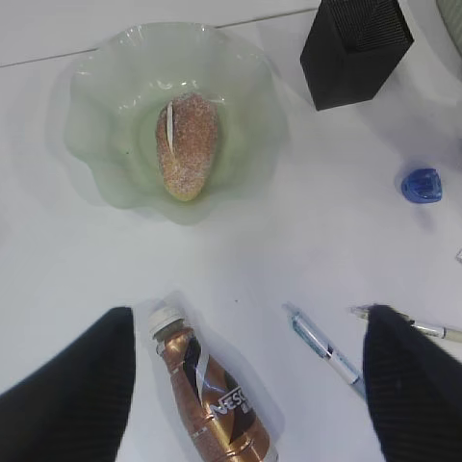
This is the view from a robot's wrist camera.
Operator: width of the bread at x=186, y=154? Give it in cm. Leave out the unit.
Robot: 5.6
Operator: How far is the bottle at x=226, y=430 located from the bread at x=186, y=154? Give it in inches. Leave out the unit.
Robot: 9.7
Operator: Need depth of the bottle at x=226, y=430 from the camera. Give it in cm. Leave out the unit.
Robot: 38.6
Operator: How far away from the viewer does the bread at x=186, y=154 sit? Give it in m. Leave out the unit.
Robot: 0.453
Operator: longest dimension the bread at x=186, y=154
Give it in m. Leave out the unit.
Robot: 0.109
